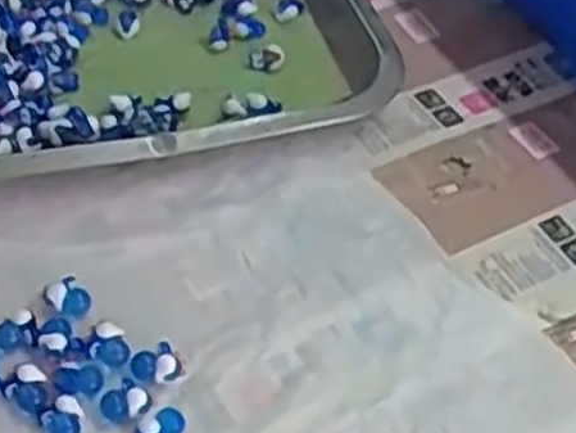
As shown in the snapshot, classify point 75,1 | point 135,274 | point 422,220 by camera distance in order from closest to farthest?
1. point 135,274
2. point 422,220
3. point 75,1

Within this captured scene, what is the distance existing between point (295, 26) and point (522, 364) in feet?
0.72

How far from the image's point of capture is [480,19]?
1.914 ft

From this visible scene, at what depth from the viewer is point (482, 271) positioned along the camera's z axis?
46.4 cm

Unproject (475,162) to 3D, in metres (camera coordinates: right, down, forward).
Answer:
(0.090, -0.025, 0.510)

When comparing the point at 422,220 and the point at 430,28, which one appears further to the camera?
the point at 430,28

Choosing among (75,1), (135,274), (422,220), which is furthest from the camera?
(75,1)

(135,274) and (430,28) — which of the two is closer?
(135,274)

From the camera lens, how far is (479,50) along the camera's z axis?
56.5 centimetres

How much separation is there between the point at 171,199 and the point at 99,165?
37 mm

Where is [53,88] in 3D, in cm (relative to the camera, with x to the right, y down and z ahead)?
(-11.6, -6.4, 49.2)

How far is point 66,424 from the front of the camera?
0.38 meters

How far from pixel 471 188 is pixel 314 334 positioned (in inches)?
4.72

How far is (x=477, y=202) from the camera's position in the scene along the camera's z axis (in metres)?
0.49

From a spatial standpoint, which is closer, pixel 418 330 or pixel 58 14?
pixel 418 330

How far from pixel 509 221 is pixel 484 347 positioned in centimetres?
7.6

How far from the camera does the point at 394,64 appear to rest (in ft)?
1.68

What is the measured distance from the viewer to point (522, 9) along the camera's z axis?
1.917 feet

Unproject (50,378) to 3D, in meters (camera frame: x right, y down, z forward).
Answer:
(-0.094, 0.064, 0.388)

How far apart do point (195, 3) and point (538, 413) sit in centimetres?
28.5

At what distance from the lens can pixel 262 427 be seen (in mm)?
394

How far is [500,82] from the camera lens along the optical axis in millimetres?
550

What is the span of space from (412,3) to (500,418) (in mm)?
266
